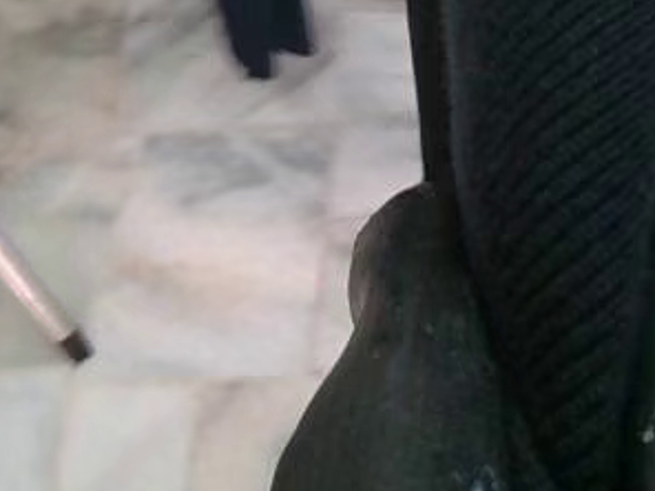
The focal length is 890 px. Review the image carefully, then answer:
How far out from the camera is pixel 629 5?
6.0 cm

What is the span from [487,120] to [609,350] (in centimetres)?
1.9

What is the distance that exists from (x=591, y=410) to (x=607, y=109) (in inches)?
0.81

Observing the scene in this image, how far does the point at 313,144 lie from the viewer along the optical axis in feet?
3.58

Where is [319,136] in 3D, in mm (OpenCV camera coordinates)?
(-6, -135, 1097)

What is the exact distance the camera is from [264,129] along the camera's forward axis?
112.4 cm

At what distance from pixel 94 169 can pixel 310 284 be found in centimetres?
35.0

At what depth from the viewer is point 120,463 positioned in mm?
926

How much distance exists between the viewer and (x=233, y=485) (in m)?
0.89

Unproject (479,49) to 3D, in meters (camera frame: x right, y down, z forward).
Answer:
(0.011, -0.015, 0.065)

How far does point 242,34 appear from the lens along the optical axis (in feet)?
3.53

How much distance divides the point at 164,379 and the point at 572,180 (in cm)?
93.3

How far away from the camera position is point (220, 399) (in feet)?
3.07

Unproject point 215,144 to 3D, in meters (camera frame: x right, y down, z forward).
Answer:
(-0.135, -0.126, 1.129)

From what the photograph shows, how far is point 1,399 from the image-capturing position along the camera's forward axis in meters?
1.00

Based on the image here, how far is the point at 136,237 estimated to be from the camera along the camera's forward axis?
1.08 metres
